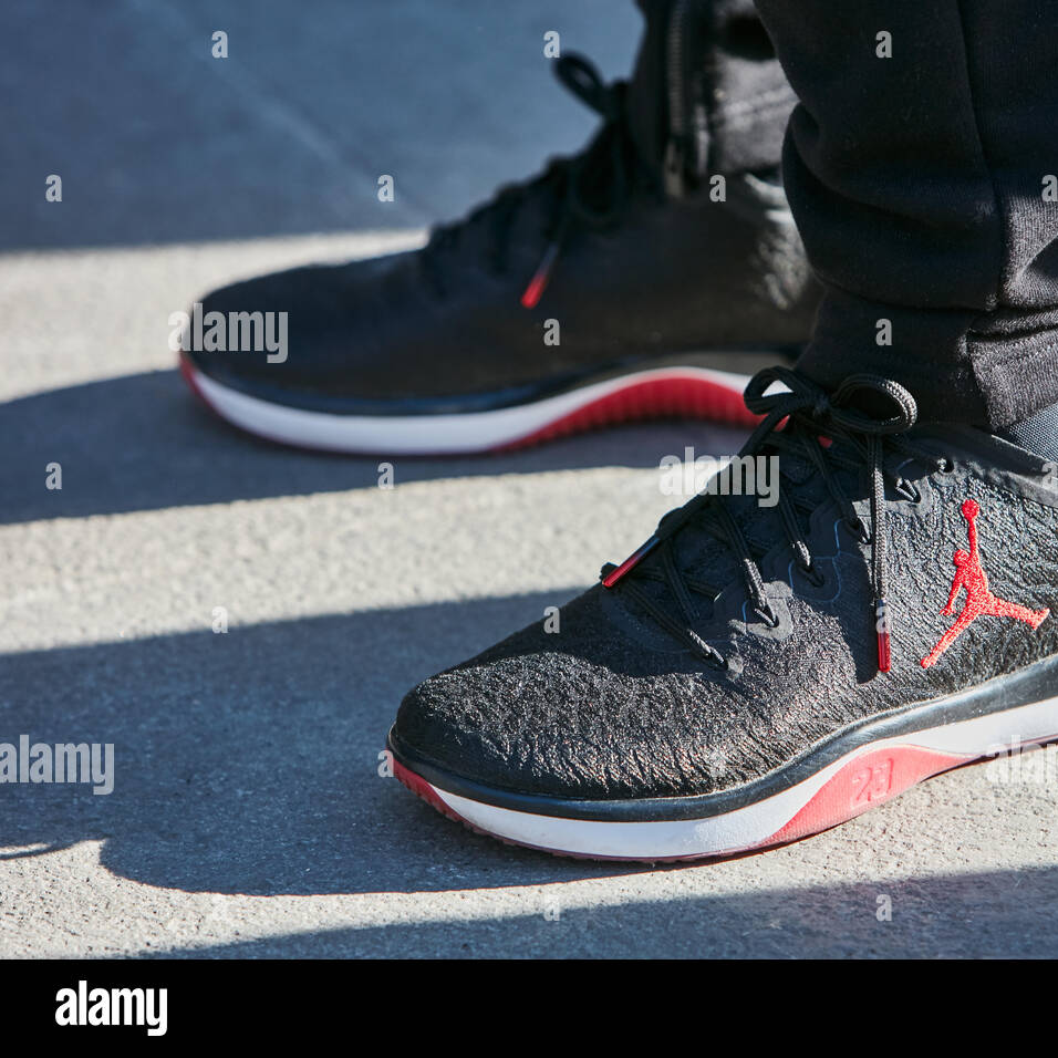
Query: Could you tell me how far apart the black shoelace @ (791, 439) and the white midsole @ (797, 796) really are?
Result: The 3D distance between the black shoelace @ (791, 439) and the white midsole @ (797, 796) comes to 124 mm.
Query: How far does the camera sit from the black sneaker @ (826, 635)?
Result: Seen from the camera, the black sneaker @ (826, 635) lies at a depth of 791 mm.
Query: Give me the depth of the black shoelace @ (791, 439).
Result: In camera coordinates, the black shoelace @ (791, 439) has a depth of 816 mm.
